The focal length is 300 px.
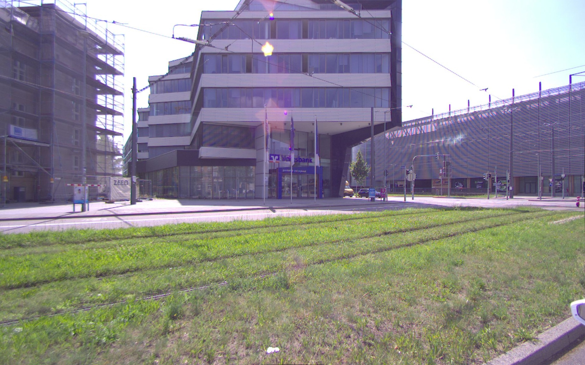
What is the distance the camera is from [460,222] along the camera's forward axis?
11.4 meters

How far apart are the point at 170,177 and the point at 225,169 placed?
7.53m

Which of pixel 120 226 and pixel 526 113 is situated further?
pixel 526 113

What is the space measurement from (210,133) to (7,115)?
1662 cm

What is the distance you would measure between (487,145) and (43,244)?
91582 mm

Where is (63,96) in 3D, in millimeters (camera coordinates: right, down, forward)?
(-19595, -7151, 25416)

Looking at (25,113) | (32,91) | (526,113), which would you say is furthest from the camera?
(526,113)

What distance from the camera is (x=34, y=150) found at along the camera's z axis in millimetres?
24312

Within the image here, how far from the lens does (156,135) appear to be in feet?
170

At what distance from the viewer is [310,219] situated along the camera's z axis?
12.7m

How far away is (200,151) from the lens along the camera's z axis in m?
32.9

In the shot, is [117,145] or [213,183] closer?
[117,145]

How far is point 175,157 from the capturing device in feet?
116

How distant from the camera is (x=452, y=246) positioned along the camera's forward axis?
6.59 metres

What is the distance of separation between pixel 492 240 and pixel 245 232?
6.36 meters

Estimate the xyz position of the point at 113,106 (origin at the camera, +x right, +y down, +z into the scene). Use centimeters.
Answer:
(-1795, -740, 2968)

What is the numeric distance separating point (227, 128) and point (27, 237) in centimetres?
2762

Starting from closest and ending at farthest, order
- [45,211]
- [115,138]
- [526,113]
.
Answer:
[45,211], [115,138], [526,113]

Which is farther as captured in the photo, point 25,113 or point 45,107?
point 45,107

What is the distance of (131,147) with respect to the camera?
2161 cm

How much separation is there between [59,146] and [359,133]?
29.8 metres

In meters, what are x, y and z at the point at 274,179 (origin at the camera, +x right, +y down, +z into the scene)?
(-2.27, -0.63, 34.31)

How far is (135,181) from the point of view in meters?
26.3
